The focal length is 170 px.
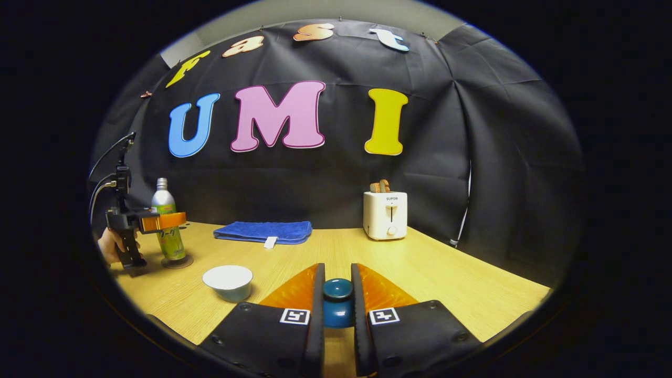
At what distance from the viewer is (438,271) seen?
0.274 metres

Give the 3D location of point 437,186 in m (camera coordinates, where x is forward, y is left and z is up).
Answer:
(0.572, -0.392, 0.034)

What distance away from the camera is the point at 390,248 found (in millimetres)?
450

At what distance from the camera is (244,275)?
20.2 cm

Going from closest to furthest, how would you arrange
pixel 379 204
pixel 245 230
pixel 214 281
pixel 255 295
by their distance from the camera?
pixel 214 281 < pixel 255 295 < pixel 379 204 < pixel 245 230

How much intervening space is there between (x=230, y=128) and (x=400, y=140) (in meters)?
0.704

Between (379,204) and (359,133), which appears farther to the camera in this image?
(359,133)

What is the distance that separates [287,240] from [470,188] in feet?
2.261

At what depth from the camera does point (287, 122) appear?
57.5 centimetres

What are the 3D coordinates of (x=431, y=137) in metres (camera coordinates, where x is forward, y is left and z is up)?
(0.564, -0.378, 0.255)

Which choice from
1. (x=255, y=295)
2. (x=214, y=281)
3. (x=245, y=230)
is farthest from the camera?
(x=245, y=230)

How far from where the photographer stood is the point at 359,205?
2.287 ft

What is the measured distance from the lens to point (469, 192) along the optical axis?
1.601ft

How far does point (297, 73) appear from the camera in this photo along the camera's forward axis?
0.515 metres

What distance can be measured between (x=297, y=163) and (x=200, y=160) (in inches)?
18.51

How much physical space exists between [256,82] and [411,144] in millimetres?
726

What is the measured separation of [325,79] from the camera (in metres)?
0.531

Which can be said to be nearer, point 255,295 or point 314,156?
point 255,295

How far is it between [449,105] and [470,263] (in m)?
0.660

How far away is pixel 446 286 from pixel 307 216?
0.582m

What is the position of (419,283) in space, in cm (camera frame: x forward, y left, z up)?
(24.4, -15.3, -19.0)

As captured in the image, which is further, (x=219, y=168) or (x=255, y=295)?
(x=219, y=168)

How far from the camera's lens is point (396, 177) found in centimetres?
66.8
